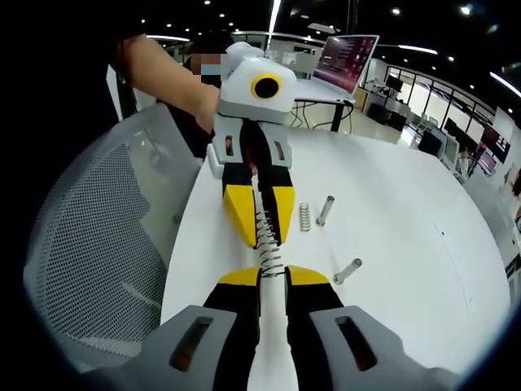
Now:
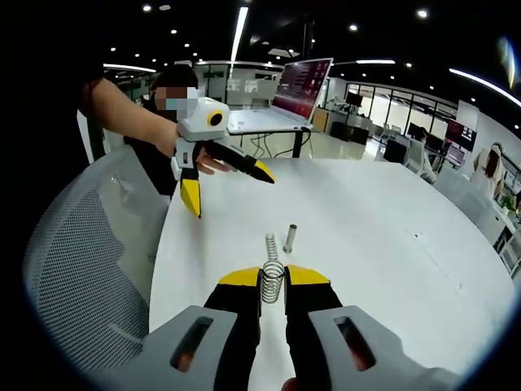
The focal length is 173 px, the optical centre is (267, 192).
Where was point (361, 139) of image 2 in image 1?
[398, 125]
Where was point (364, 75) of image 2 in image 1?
[405, 60]
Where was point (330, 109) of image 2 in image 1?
[370, 90]
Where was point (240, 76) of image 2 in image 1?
[278, 47]
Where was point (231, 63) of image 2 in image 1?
[269, 34]
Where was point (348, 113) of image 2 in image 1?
[386, 96]
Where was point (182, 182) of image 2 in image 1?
moved
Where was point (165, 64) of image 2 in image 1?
[199, 33]
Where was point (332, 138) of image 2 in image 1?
[369, 119]
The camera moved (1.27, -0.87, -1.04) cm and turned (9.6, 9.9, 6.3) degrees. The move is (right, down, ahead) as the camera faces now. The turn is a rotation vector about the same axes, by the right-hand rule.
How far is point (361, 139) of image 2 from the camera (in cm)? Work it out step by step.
In image 1: (398, 125)
Lens distortion: too large to triangulate
Depth ≈ 471.1 cm
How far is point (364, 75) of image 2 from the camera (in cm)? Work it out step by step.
In image 1: (405, 60)
Lens distortion: too large to triangulate
Depth ≈ 438.4 cm
